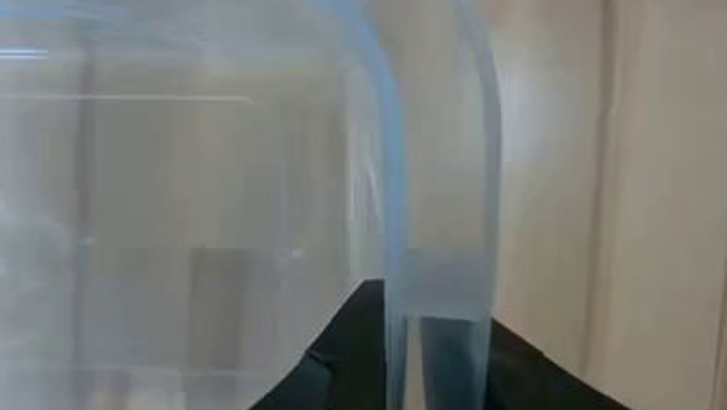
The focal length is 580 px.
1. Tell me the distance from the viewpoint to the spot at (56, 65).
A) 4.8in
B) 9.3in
B)
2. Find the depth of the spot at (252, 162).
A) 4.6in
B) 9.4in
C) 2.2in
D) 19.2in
B)
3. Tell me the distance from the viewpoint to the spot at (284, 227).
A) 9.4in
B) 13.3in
A)
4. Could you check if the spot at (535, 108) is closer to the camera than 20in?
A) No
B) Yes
B)
